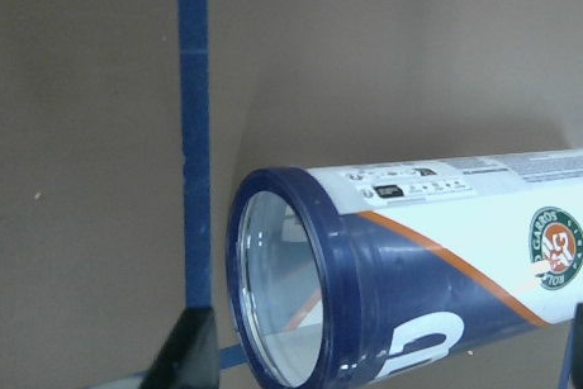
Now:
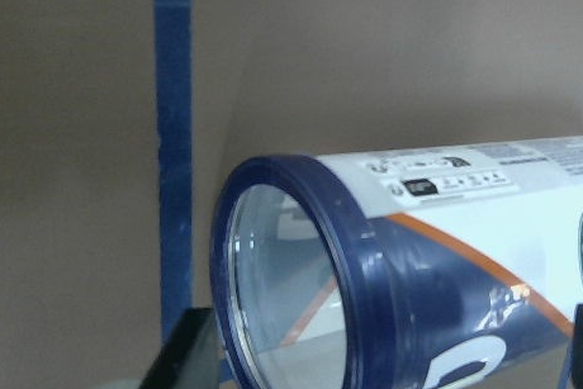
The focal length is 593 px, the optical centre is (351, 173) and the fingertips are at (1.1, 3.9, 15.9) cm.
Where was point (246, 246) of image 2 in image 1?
[255, 244]
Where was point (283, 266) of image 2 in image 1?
[287, 260]
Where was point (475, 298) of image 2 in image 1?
[433, 281]
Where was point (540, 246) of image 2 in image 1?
[494, 240]
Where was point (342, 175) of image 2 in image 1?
[324, 182]
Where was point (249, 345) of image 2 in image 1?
[255, 328]
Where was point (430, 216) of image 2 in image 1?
[395, 213]
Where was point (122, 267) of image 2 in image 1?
[154, 262]
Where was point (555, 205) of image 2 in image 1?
[509, 207]
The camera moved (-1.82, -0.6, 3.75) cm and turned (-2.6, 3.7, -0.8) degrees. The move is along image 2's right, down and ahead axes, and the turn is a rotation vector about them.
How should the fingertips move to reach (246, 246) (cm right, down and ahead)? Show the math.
Match in image 1: (255, 244)
Lens distortion: small
Corrected for the turn = (255, 244) rotated by (2.6, -3.7, 0.8) degrees = (215, 216)
Parallax in x = 215 - 246 = -31 px
Pixels from centre = 215 - 351 = -136 px
Depth = (focal length * move right - pixels from centre * move ahead) / parallax = (593 * (-1.82) - (-136) * 3.75) / (-31) = (-1079.26 - (-510)) / (-31) = -569.26 / (-31) = 18.4 cm
Right of the camera = (x - centre x) * depth / focal length = (246 - 351) * 18.4 / 593 = -3.3 cm
Down from the camera = (y - centre y) * depth / focal length = (246 - 173) * 18.4 / 593 = 2.3 cm
From the fingertips = (right, down, depth) - fingertips = (-3.3, 2.3, 18.4) - (1.1, 3.9, 15.9) = (-4.4, -1.6, 2.5) cm
If I closed now, would that point be between the fingertips? no
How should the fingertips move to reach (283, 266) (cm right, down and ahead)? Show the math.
Match in image 1: (287, 260)
Lens distortion: small
Corrected for the turn = (287, 260) rotated by (2.6, -3.7, 0.8) degrees = (247, 232)
Parallax in x = 247 - 283 = -36 px
Pixels from centre = 247 - 351 = -104 px
Depth = (focal length * move right - pixels from centre * move ahead) / parallax = (593 * (-1.82) - (-104) * 3.75) / (-36) = (-1079.26 - (-390)) / (-36) = -689.26 / (-36) = 19.1 cm
Right of the camera = (x - centre x) * depth / focal length = (283 - 351) * 19.1 / 593 = -2.2 cm
Down from the camera = (y - centre y) * depth / focal length = (266 - 173) * 19.1 / 593 = 3.0 cm
From the fingertips = (right, down, depth) - fingertips = (-2.2, 3.0, 19.1) - (1.1, 3.9, 15.9) = (-3.3, -0.9, 3.2) cm
If I closed now, would that point be between the fingertips? no
